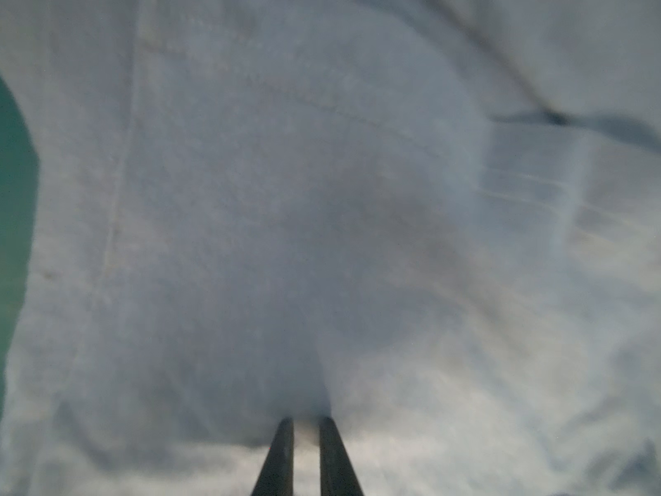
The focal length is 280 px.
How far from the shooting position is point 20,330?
71 millimetres

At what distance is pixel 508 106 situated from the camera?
3.38 inches

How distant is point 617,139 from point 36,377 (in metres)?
0.186

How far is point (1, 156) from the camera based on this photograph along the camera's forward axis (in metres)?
0.063

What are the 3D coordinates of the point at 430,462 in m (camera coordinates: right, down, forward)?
(0.035, 0.071, 0.099)

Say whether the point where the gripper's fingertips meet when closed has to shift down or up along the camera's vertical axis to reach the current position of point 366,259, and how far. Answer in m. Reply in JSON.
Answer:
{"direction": "up", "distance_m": 0.051}

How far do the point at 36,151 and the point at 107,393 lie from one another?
64mm

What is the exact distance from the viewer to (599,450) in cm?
11.9

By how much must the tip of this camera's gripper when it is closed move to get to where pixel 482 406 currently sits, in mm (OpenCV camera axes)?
(61, -4, 7)

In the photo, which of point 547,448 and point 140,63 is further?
point 547,448

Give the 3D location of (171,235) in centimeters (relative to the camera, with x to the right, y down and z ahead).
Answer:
(-4.5, -0.3, 7.5)

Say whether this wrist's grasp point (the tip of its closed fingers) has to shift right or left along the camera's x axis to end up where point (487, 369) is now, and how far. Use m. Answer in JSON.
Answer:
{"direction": "right", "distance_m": 0.062}

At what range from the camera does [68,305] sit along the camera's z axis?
7.1 centimetres

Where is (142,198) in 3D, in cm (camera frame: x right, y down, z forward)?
(-5.1, -1.3, 7.2)

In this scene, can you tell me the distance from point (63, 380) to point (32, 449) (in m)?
0.023

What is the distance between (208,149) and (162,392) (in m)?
0.066

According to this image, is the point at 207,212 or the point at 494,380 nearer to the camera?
the point at 207,212

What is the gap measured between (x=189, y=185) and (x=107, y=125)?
24 mm

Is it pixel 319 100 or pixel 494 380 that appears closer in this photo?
pixel 319 100

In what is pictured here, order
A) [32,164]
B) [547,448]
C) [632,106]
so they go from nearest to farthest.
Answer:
1. [32,164]
2. [632,106]
3. [547,448]

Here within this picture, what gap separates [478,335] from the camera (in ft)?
0.310

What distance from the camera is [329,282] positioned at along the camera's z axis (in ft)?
0.269

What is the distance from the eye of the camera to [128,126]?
6.9 centimetres

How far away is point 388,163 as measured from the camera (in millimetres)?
82

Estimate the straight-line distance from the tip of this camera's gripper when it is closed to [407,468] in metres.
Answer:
0.041

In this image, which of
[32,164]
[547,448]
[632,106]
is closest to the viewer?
[32,164]
